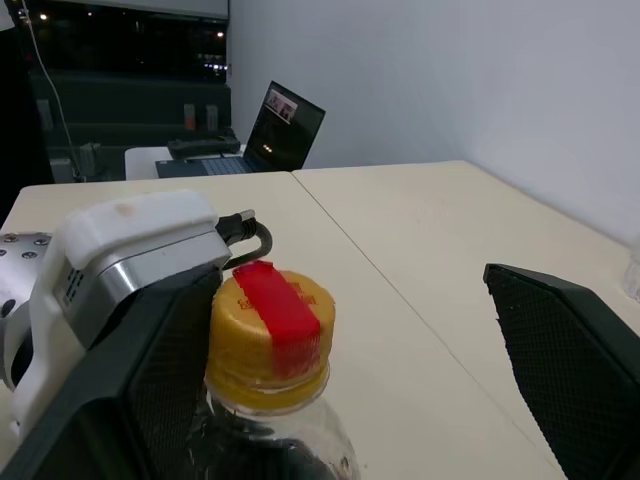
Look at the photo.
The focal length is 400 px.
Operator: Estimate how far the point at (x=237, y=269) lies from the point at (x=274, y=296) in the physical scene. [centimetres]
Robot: 1.2
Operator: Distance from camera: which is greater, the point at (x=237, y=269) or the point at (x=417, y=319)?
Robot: point at (x=417, y=319)
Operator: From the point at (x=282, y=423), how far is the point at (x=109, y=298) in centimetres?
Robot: 5.2
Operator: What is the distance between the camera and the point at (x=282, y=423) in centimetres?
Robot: 9.7
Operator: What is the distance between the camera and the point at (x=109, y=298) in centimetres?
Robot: 9.5
